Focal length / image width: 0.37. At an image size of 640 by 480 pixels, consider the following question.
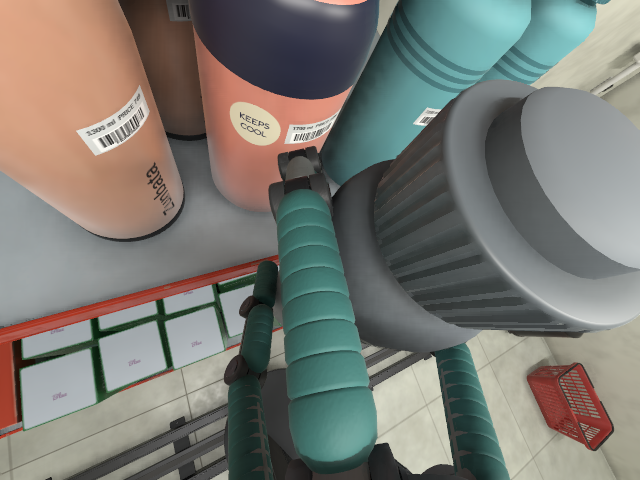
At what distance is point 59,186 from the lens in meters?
0.15

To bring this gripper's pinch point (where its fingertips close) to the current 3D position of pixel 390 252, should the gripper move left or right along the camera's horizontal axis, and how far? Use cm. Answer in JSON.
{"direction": "right", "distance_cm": 1.7}

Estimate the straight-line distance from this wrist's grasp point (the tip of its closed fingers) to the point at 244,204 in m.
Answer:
0.14

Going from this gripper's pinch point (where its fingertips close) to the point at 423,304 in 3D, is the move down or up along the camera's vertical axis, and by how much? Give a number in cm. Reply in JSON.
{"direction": "down", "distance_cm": 1.9}

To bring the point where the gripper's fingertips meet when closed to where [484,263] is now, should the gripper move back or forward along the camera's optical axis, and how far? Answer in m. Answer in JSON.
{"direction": "back", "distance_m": 0.136}

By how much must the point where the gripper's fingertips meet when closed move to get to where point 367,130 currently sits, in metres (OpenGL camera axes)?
(0.049, 0.109, -0.087)

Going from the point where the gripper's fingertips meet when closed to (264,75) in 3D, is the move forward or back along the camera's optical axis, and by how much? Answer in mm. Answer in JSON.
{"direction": "back", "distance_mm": 36}

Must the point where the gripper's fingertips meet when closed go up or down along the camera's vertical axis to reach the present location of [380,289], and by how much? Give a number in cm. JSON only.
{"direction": "down", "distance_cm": 1.7}

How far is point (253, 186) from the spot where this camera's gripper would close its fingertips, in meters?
0.11

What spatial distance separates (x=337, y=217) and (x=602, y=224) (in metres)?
0.05

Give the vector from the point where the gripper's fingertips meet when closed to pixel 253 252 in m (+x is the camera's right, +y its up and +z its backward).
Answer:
(-0.075, -0.018, -0.114)

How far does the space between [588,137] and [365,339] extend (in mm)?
74

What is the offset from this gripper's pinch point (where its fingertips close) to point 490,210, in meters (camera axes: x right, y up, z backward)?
(0.028, 0.001, 0.134)

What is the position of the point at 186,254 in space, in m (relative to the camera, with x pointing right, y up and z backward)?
(-0.140, -0.015, -0.268)

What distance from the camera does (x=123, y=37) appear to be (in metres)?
0.12

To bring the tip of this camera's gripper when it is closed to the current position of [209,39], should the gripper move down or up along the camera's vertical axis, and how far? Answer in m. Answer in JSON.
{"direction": "up", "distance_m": 0.105}

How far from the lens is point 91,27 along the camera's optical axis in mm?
106

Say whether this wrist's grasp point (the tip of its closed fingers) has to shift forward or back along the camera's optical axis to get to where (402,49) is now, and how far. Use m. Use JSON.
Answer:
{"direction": "forward", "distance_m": 0.021}

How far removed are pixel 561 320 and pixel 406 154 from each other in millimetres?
42

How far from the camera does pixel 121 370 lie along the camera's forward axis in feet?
1.16
